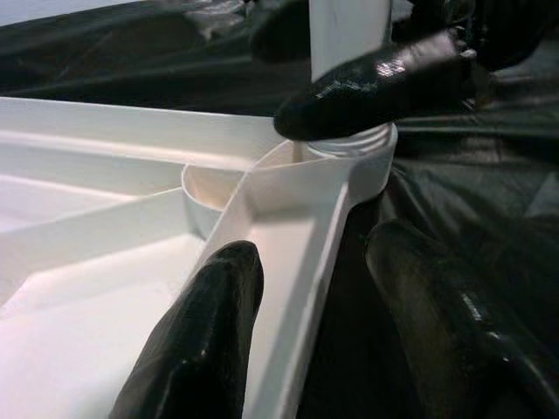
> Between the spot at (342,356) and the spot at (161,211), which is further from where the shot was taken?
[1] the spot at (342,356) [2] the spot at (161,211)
[2] the spot at (161,211)
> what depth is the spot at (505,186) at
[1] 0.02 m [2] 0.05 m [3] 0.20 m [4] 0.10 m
[3] 0.20 m
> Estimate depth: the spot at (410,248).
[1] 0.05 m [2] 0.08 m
[2] 0.08 m
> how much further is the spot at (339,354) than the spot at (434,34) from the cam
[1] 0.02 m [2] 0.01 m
[1] 0.02 m
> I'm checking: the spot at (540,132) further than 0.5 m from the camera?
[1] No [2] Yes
[1] No
